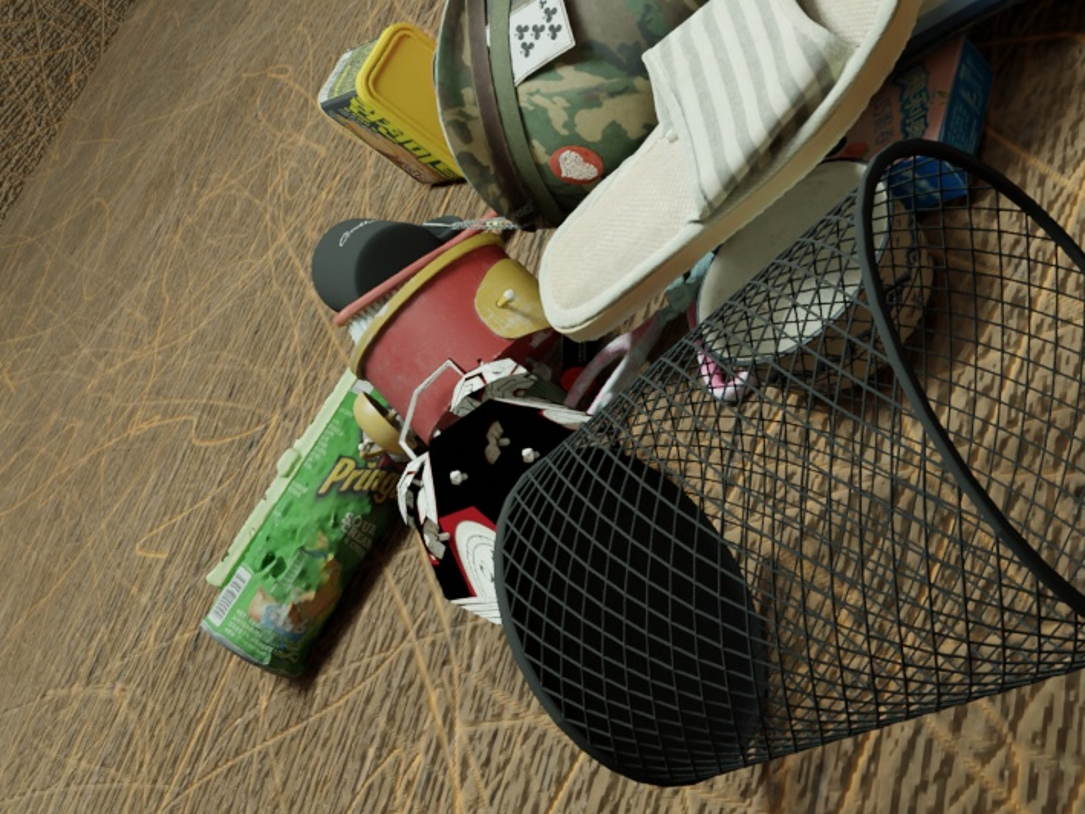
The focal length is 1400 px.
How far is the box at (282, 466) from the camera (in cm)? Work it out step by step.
Edge pixels: (348, 373), (209, 584)
Physical span parallel to the image plane ≈ 17.7 cm
Span in pixels = √((348 - 209)² + (584 - 373)²) = 253 px
Distance = focal length · physical span / span in pixels = 1400 · 17.7 / 253 = 97.9 cm
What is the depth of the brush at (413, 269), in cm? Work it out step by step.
Edge pixels: (336, 326), (484, 219)
Physical span parallel to the image plane ≈ 13.2 cm
Span in pixels = √((484 - 336)² + (326 - 219)²) = 183 px
Distance = focal length · physical span / span in pixels = 1400 · 13.2 / 183 = 101.0 cm
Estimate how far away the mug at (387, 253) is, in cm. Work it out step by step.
Edge pixels: (323, 302), (444, 224)
Physical span parallel to the image plane ≈ 11.0 cm
Span in pixels = √((444 - 323)² + (302 - 224)²) = 144 px
Distance = focal length · physical span / span in pixels = 1400 · 11.0 / 144 = 106.9 cm
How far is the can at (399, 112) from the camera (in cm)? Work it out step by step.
Edge pixels: (394, 24), (428, 184)
Physical span parallel to the image plane ≈ 13.2 cm
Span in pixels = √((428 - 394)² + (184 - 24)²) = 164 px
Distance = focal length · physical span / span in pixels = 1400 · 13.2 / 164 = 112.7 cm
